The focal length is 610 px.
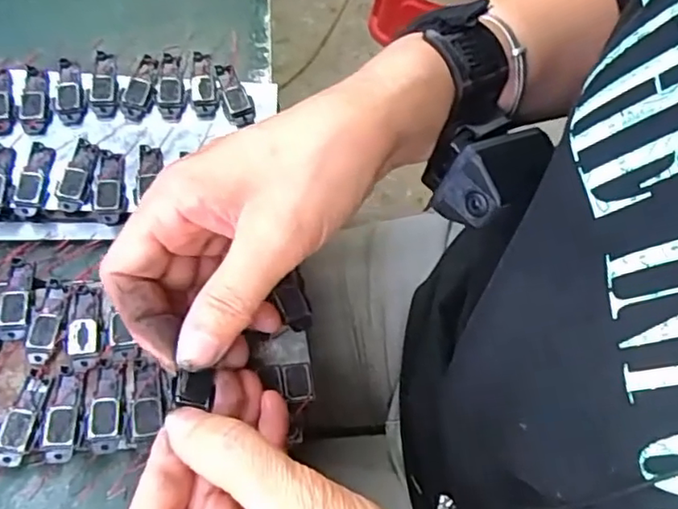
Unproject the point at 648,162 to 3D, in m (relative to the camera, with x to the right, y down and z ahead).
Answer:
(0.099, -0.029, 0.194)

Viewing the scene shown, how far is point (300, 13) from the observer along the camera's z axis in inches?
51.54

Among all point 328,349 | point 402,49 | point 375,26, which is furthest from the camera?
point 375,26

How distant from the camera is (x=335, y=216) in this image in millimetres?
225

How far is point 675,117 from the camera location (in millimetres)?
186

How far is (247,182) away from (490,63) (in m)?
0.119

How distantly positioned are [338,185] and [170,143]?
142 millimetres

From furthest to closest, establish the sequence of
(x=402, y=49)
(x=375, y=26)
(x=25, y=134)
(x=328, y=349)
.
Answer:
(x=375, y=26) > (x=328, y=349) > (x=25, y=134) > (x=402, y=49)

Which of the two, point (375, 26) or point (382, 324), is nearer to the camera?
point (382, 324)

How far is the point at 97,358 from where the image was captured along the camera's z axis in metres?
0.272

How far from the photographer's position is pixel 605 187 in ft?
0.677

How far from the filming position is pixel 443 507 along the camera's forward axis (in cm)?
30.3

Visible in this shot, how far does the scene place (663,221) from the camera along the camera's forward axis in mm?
190

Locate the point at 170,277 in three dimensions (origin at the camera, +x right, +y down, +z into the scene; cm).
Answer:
(-6.9, 0.9, 24.7)

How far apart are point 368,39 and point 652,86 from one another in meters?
1.171

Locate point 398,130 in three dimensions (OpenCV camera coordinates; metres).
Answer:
(0.023, -0.047, 0.233)

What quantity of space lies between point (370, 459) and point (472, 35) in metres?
0.305

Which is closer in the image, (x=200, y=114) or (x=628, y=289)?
(x=628, y=289)

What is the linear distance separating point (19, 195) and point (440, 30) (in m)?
0.219

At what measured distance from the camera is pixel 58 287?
0.287m

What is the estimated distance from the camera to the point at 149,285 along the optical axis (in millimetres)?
234

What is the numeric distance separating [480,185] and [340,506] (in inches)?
5.33

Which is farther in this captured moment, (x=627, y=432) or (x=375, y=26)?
(x=375, y=26)
